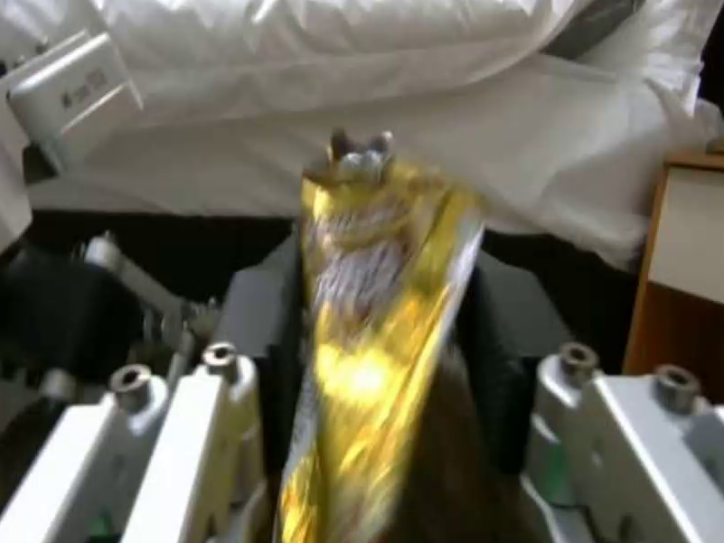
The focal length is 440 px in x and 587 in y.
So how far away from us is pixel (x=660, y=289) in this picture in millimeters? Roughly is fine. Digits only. 764
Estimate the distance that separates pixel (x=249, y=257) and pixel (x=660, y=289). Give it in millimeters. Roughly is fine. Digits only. 692
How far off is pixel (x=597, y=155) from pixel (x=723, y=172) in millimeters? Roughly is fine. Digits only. 168
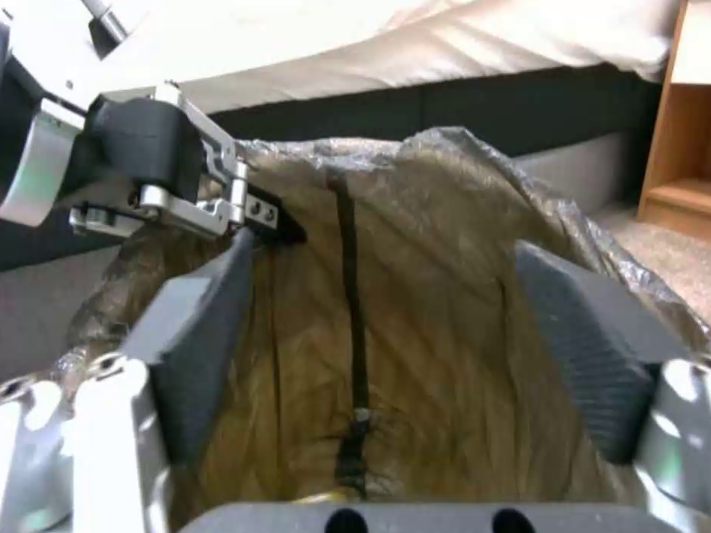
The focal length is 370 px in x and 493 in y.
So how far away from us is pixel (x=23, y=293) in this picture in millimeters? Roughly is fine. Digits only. 497
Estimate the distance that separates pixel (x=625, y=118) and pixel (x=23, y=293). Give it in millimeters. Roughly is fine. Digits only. 1272
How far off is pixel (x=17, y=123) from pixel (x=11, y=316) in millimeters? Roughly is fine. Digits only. 480
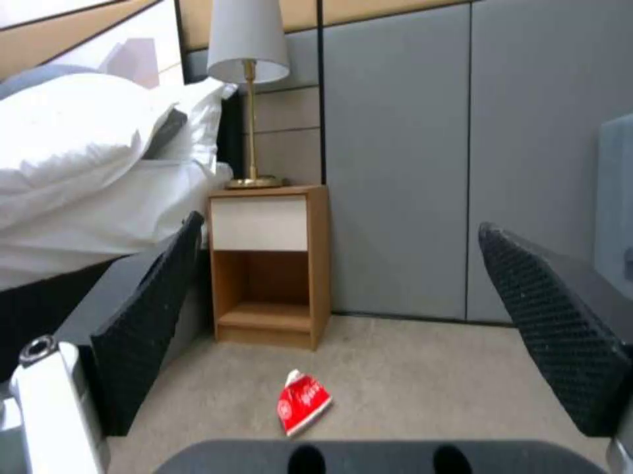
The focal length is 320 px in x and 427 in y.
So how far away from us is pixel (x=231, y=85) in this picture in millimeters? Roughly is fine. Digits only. 1316
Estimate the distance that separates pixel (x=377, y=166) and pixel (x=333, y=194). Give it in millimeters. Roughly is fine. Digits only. 199
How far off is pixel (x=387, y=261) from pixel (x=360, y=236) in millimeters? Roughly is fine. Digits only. 134
